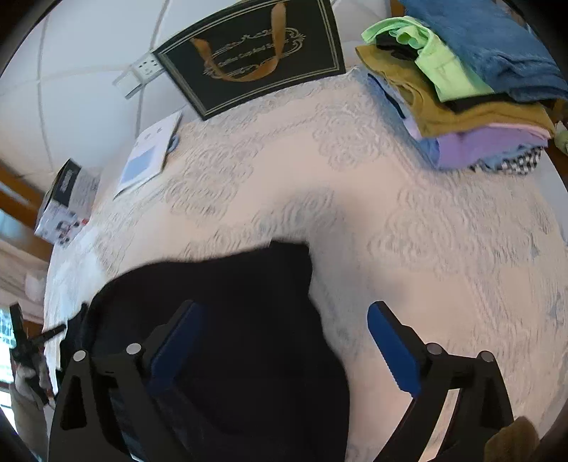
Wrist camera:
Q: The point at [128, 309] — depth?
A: approximately 22.6 cm
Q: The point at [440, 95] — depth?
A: approximately 12.6 cm
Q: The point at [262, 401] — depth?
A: approximately 15.2 cm
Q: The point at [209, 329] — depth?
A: approximately 19.3 cm
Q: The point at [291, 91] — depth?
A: approximately 30.0 cm
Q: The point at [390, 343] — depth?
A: approximately 8.0 cm
